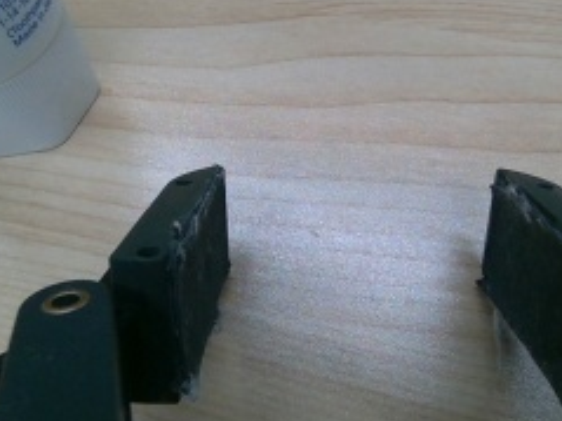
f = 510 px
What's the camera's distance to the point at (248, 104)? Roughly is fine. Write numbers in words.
thirteen centimetres
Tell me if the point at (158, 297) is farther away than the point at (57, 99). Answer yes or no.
no
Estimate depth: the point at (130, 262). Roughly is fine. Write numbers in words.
seven centimetres
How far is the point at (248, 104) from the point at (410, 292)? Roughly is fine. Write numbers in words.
six centimetres
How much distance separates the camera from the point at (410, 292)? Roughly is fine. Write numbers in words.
eleven centimetres
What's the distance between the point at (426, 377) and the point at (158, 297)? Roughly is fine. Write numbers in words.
six centimetres
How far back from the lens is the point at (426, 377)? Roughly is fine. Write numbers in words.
ten centimetres
